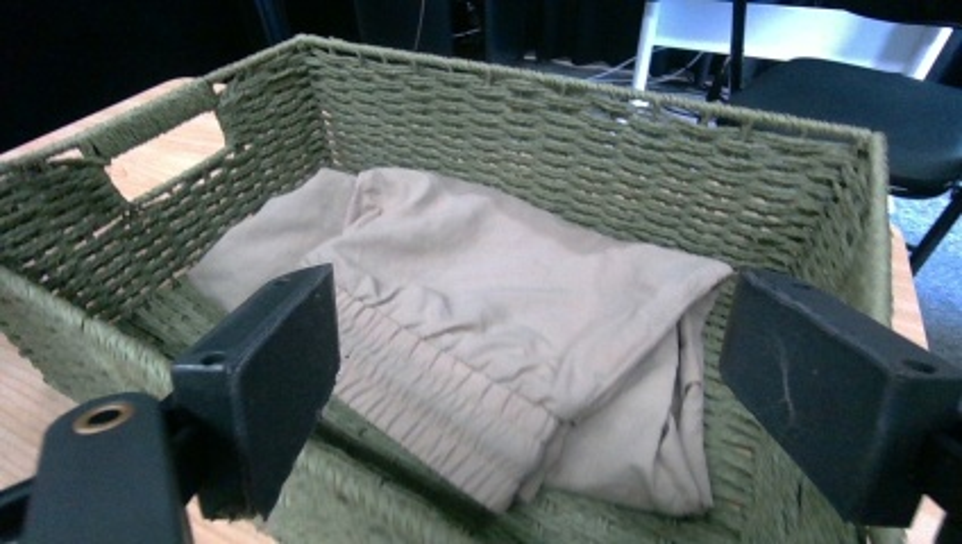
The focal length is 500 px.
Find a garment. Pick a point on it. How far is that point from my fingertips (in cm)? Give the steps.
Where the fingertips would meet: at (519, 300), depth ≈ 11.2 cm
Garment: at (511, 282), depth ≈ 31.1 cm
Forward = object depth - fingertip depth = 31.1 - 11.2 = 19.9 cm
Right of the fingertips ≈ 1.1 cm
Down from the fingertips ≈ 0.0 cm
Distance = sqrt(forward^2 + right^2 + down^2) = sqrt(19.9^2 + 1.1^2 + 0.0^2) = 19.9 cm
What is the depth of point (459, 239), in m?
0.326
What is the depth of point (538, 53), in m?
2.126
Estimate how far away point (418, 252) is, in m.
0.315
